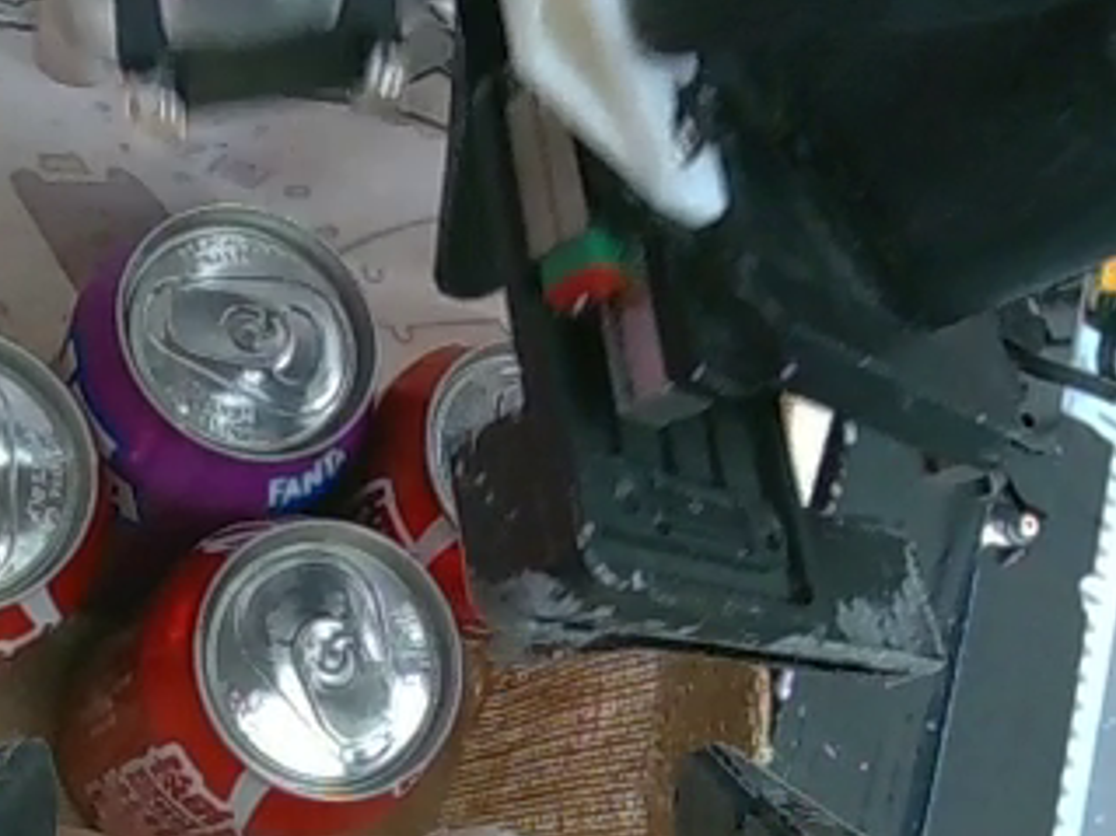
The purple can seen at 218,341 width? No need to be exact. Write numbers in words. Sixty millimetres.
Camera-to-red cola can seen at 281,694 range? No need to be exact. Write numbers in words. Two hundred fifty-one millimetres.
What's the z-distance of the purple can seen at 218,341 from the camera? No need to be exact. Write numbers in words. Two hundred sixty-three millimetres.
